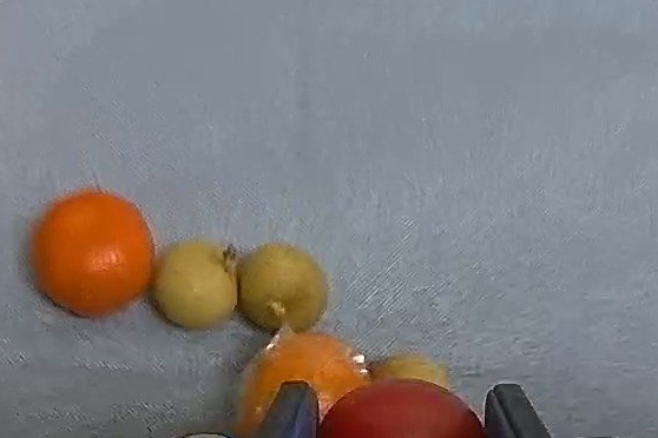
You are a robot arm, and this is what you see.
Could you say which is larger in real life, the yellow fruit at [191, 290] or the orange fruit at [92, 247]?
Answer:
The orange fruit.
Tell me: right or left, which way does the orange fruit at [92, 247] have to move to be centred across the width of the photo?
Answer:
Right.
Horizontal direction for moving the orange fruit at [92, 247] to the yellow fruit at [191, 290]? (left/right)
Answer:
Right.
